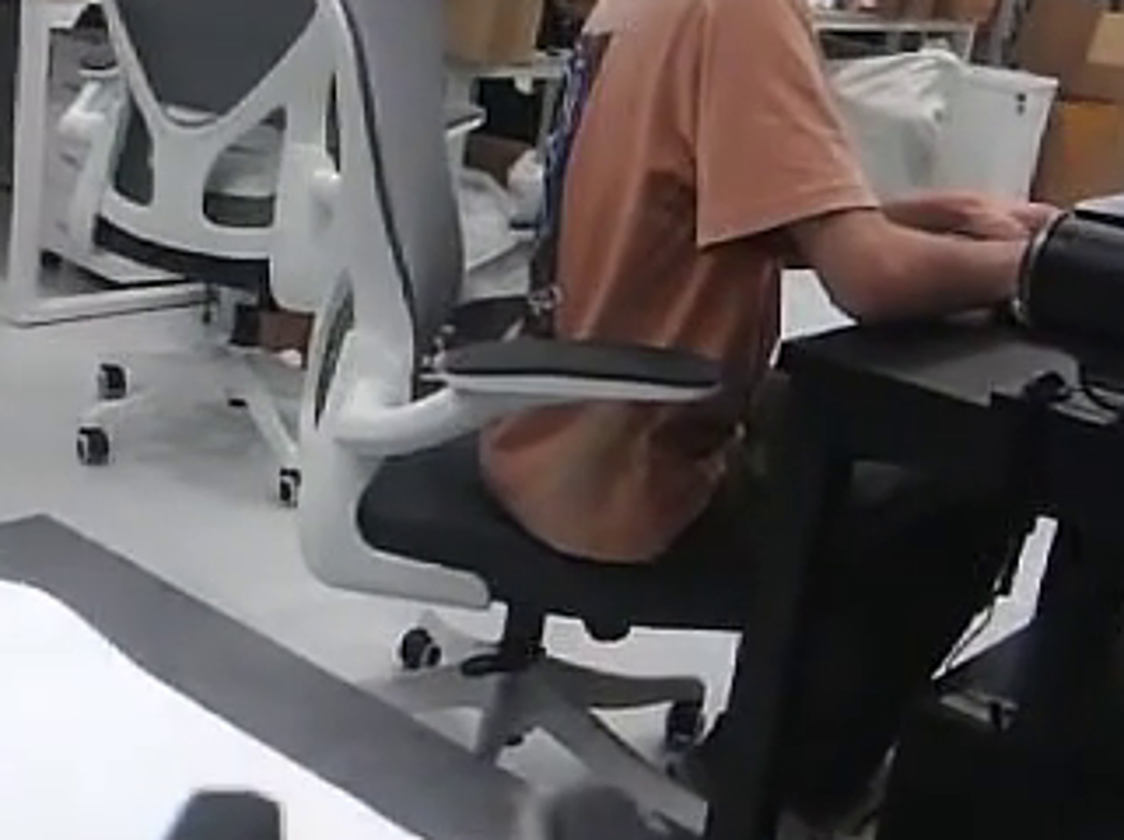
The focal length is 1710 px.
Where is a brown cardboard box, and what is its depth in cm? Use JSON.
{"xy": [1101, 50], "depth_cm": 544.0}
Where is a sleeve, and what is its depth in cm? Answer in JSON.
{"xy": [775, 162], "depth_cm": 147.7}
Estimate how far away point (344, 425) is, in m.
1.764
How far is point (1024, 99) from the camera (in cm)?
546.7
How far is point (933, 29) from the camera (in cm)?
553.4
